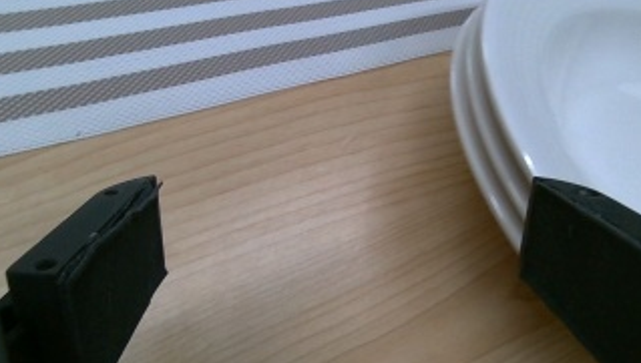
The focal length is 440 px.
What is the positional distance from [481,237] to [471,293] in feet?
0.08

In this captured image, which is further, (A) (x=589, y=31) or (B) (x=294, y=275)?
(A) (x=589, y=31)

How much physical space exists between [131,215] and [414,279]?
10.7 cm

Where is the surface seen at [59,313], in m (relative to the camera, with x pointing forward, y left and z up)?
(0.060, 0.037, -0.019)

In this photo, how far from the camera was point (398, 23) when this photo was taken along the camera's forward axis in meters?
0.23

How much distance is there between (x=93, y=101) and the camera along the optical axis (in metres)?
0.16

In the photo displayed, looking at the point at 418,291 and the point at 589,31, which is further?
the point at 589,31

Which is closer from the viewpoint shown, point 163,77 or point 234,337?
point 234,337

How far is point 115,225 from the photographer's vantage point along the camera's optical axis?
7.2 cm

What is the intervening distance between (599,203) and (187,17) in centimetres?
17.7

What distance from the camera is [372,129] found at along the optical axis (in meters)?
0.18

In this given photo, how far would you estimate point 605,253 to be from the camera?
75mm

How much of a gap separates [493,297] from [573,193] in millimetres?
83

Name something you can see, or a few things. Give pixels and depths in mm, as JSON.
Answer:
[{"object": "plates", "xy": [601, 63], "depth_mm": 197}]

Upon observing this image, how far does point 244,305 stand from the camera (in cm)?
13.6

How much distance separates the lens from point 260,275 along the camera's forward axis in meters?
0.14

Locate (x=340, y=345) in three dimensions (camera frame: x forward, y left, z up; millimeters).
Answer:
(137, -6, -51)

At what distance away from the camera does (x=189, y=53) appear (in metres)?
0.18
